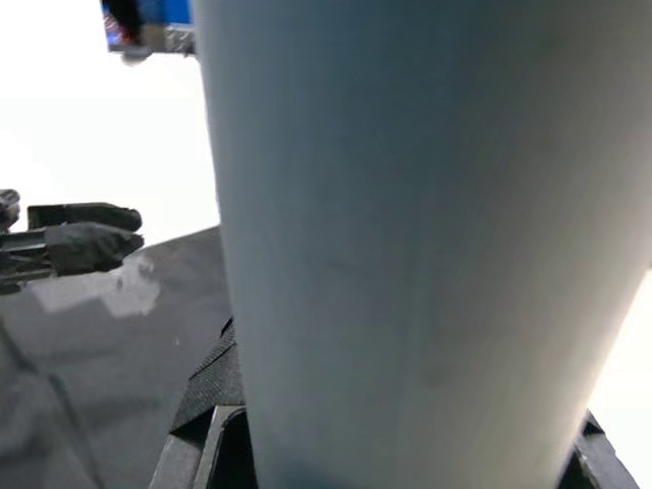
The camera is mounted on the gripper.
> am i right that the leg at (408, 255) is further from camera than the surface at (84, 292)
no
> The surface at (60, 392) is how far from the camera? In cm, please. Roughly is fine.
Maybe 32 centimeters.
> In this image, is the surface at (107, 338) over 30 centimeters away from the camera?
yes
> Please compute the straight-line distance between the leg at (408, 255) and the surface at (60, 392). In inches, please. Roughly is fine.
~14 inches
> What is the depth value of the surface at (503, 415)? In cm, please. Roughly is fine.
I'd estimate 5 centimeters.
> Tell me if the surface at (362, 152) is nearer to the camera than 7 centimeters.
yes
